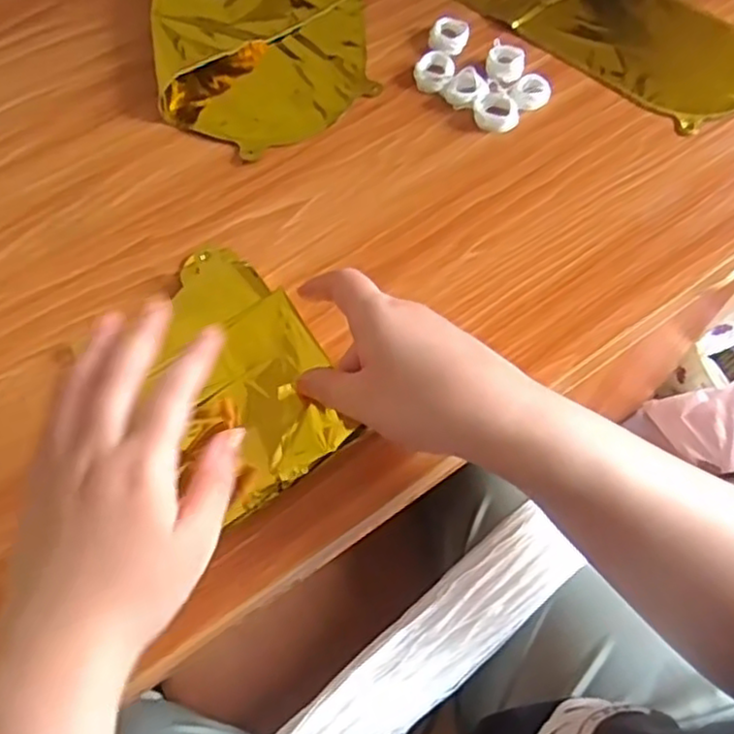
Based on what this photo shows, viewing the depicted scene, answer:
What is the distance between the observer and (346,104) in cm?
51.7

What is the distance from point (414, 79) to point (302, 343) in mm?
240

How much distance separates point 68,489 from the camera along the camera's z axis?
0.31 meters

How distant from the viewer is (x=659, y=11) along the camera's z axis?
55.7 cm

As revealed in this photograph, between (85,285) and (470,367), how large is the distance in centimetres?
26.4

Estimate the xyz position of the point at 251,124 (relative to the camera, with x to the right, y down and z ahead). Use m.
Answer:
(-0.082, -0.172, 0.506)

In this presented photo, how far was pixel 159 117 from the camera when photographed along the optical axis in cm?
51.1

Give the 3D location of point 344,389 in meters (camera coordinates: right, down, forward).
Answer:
(-0.011, 0.011, 0.367)

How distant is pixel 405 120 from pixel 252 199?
126mm

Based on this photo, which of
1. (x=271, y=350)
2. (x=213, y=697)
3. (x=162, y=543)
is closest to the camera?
(x=162, y=543)

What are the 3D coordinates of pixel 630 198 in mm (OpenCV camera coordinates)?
(177, -113, 478)

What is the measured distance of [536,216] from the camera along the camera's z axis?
472mm

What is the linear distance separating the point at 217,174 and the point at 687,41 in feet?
1.22

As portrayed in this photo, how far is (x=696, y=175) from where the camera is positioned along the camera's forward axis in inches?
19.19

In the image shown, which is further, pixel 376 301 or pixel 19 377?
pixel 19 377

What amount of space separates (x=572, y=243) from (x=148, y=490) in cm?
30.6

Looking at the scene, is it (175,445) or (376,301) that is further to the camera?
(376,301)

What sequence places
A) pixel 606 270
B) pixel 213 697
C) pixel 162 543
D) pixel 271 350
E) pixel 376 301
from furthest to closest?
pixel 213 697
pixel 606 270
pixel 271 350
pixel 376 301
pixel 162 543

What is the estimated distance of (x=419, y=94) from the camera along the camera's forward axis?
522 mm

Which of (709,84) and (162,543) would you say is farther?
(709,84)

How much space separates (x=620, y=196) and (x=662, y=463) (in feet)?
0.71

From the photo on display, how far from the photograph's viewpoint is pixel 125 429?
1.059ft

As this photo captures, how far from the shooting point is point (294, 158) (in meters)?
0.49
